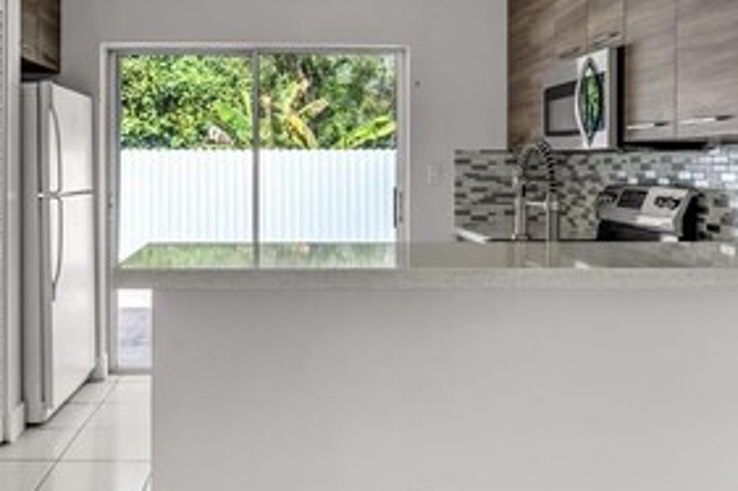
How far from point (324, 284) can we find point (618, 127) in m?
2.27

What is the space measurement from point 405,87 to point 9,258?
8.15ft

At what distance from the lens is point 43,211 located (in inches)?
174

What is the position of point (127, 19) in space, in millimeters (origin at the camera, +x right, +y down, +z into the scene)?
(-1344, -1256, 5378)

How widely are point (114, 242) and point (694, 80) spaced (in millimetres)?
3543

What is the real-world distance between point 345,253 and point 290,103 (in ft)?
11.7

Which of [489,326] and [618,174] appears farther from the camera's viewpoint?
[618,174]

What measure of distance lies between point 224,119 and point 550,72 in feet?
6.20

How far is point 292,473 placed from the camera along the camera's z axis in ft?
7.39

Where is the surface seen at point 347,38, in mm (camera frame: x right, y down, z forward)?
(-121, -1166, 5559)

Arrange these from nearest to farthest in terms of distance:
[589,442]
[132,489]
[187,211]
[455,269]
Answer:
1. [455,269]
2. [589,442]
3. [132,489]
4. [187,211]

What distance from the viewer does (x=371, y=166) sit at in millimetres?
5811

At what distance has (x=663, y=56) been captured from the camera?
345 centimetres

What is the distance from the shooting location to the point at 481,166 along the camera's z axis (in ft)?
19.0

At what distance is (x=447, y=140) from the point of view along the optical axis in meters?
5.76

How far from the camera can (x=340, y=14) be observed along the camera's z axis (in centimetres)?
554

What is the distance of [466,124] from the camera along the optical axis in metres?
5.74

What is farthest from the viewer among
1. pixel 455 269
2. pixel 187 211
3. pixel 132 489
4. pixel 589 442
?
pixel 187 211

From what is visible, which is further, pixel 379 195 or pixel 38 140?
pixel 379 195

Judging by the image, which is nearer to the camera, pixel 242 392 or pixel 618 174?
pixel 242 392

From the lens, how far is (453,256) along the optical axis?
2227 mm

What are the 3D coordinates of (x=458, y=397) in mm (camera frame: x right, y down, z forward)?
(190, 332, 2280)

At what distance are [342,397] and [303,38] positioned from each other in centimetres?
362
